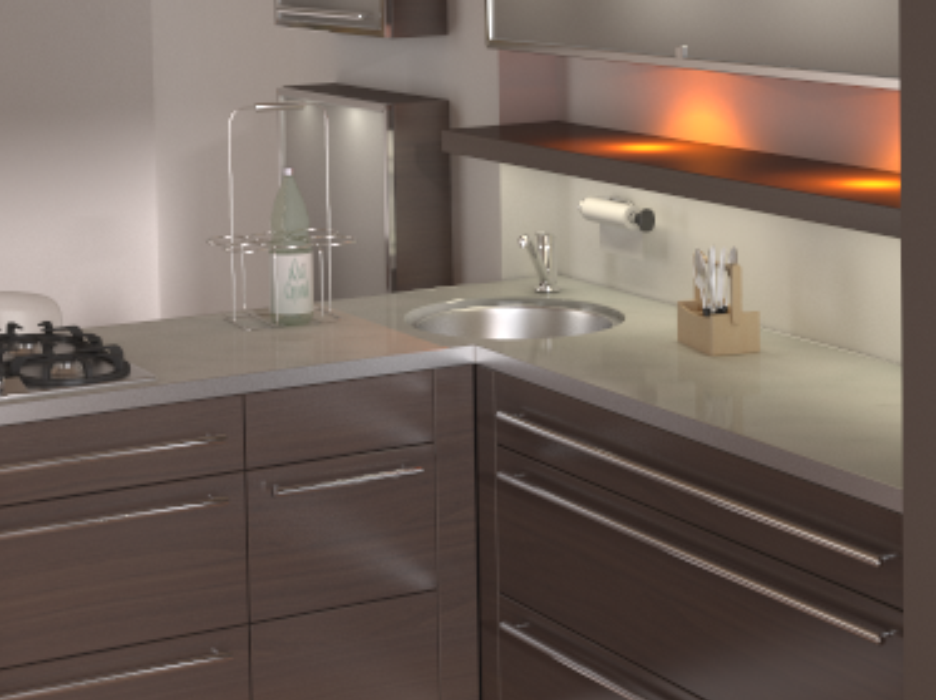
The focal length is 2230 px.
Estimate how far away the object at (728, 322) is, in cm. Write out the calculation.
Edges: (730, 250), (730, 356)
Actual size ≈ 20.2 cm
Size in the image = 356 − 250 = 106 px
Distance from the camera = focal length × actual size ÷ size in the image = 2230 × 20.2 ÷ 106 = 425.0 cm
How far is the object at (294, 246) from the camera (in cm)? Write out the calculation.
Edges: (288, 167), (295, 323)
Actual size ≈ 32.0 cm
Size in the image = √((295 − 288)² + (323 − 167)²) = 156 px
Distance from the camera = focal length × actual size ÷ size in the image = 2230 × 32.0 ÷ 156 = 457.4 cm
